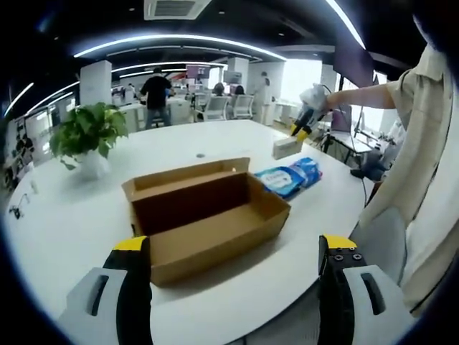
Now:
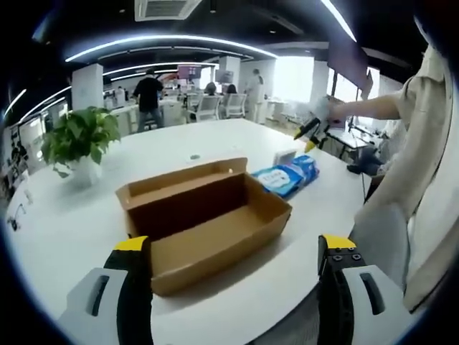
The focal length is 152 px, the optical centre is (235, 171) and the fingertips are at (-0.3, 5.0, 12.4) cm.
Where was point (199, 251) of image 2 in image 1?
[200, 244]
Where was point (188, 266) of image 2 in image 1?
[188, 256]
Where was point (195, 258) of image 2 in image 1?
[195, 251]
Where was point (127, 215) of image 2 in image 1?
[131, 207]
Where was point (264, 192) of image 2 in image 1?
[265, 191]
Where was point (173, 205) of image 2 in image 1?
[177, 200]
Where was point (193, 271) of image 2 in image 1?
[193, 263]
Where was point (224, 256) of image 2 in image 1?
[223, 248]
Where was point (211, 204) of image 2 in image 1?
[213, 200]
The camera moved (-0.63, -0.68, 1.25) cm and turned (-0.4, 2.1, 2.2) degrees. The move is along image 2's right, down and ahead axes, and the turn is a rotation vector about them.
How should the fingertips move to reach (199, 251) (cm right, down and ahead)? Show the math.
Same point in image 1: (200, 244)
Lens distortion: too large to triangulate
Estimated depth ~ 27.0 cm
Right of the camera ~ -7.2 cm
Down from the camera ~ 16.1 cm
Offset = (right, down, depth) - fingertips = (-7.2, 16.1, 27.0) - (-0.3, 5.0, 12.4) = (-6.9, 11.1, 14.6) cm
If I closed now, would that point be between the fingertips? no
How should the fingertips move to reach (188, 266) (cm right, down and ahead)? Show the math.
Same point in image 1: (188, 256)
Lens distortion: too large to triangulate
Estimated depth ~ 16.7 cm
Right of the camera ~ -6.2 cm
Down from the camera ~ 12.7 cm
Offset = (right, down, depth) - fingertips = (-6.2, 12.7, 16.7) - (-0.3, 5.0, 12.4) = (-5.9, 7.7, 4.3) cm
If I closed now, would that point be between the fingertips? no
